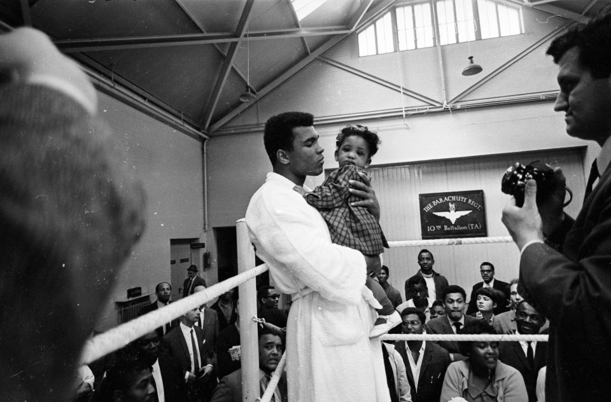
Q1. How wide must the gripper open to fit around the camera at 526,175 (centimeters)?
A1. 13

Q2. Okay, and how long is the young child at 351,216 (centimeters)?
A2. 75

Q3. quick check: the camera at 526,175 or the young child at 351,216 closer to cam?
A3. camera

